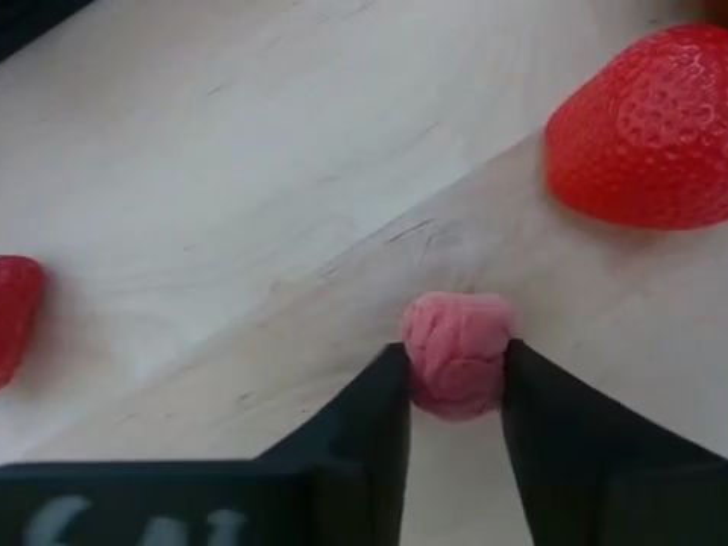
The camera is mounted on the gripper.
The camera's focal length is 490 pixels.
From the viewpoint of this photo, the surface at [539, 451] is three inches away.
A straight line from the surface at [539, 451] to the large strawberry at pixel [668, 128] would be two inches long.
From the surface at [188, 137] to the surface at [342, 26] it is two inches.
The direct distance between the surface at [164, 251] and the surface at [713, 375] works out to five inches.
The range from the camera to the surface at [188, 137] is five inches.
